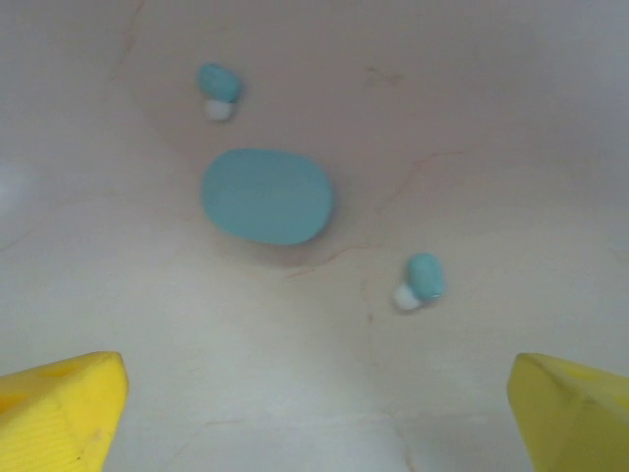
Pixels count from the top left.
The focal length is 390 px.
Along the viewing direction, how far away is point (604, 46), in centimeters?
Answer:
around 16.8 cm
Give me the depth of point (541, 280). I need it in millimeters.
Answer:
around 174 mm
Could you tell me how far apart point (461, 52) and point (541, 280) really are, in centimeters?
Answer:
around 11.1 cm
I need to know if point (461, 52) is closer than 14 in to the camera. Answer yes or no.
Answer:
yes
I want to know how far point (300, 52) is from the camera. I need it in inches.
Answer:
around 7.5 in
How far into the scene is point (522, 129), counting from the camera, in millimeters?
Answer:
around 174 mm
